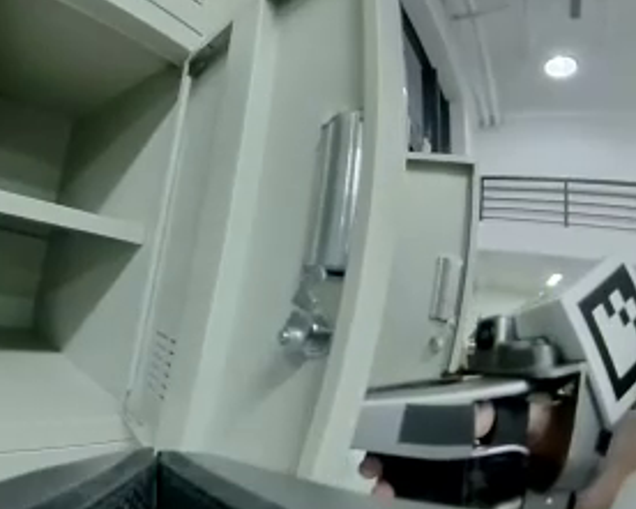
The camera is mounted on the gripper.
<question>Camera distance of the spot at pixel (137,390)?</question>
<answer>32.0 cm.</answer>
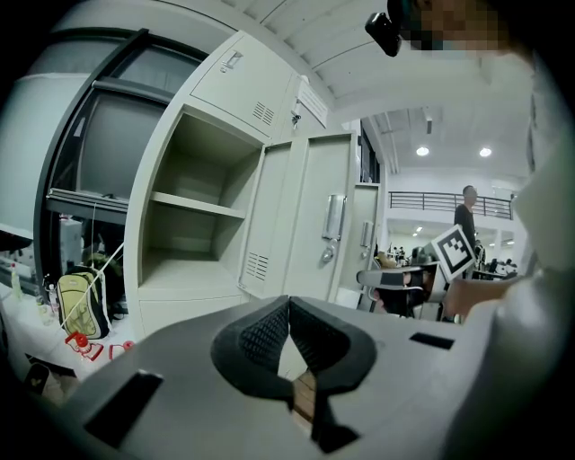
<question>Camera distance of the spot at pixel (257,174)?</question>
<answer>37.1 cm.</answer>
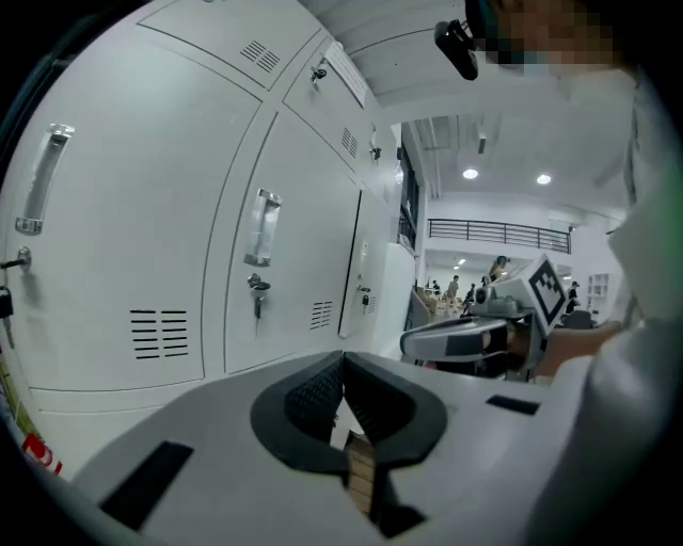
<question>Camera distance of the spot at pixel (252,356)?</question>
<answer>22.3 cm.</answer>
